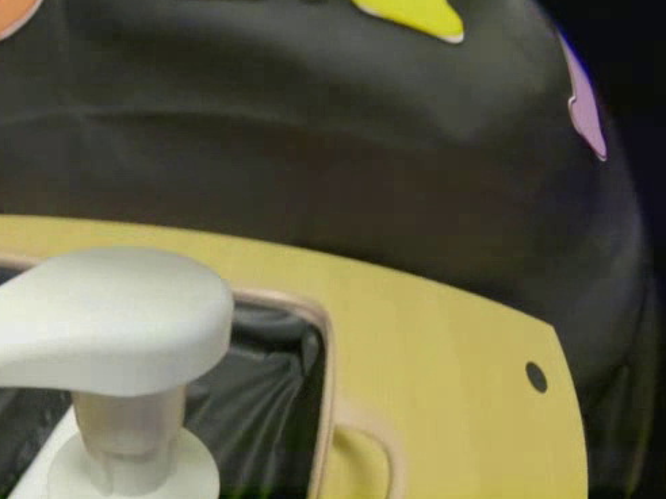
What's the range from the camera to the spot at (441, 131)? 59 cm
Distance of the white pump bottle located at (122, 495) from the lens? 7 cm
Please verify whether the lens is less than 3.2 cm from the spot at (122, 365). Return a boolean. false
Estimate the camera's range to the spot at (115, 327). 6 cm
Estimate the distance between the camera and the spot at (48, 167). 47 cm
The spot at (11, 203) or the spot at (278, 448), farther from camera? the spot at (11, 203)
